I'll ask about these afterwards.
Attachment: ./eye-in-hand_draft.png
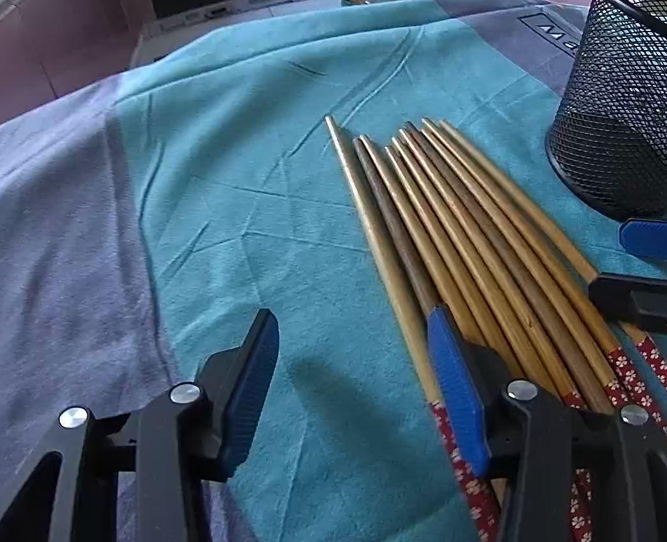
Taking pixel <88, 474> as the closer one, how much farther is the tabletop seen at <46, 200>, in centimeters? Approximately 11.0 cm.
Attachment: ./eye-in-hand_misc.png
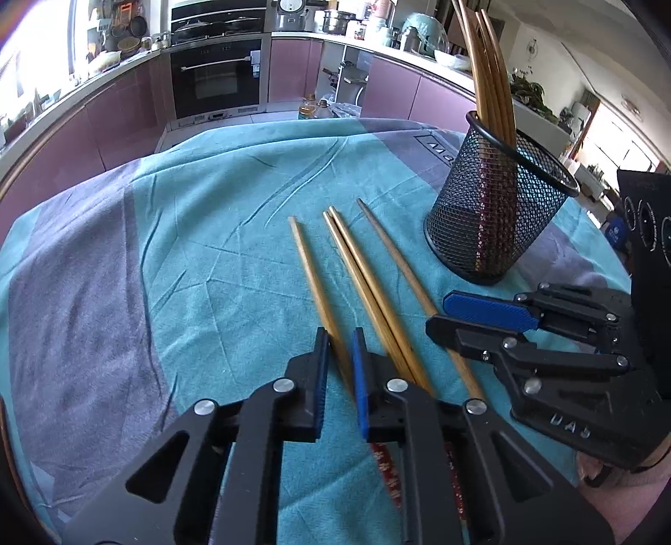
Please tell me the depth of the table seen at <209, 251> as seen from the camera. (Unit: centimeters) Approximately 14.7 cm.
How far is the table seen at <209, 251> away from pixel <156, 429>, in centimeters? Approximately 10.9 cm.
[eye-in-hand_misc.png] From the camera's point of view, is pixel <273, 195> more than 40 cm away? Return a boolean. False
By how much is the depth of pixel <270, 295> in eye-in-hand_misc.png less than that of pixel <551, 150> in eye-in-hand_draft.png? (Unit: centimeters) 3.5 cm.
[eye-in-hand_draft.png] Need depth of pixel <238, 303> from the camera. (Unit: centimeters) Approximately 14.3 cm.
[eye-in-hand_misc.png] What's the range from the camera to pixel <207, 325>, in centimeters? Approximately 12.1 cm.
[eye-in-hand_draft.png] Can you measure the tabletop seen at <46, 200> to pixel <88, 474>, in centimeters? Approximately 16.9 cm.
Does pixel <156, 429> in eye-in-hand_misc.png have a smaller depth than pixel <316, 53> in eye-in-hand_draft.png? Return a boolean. True
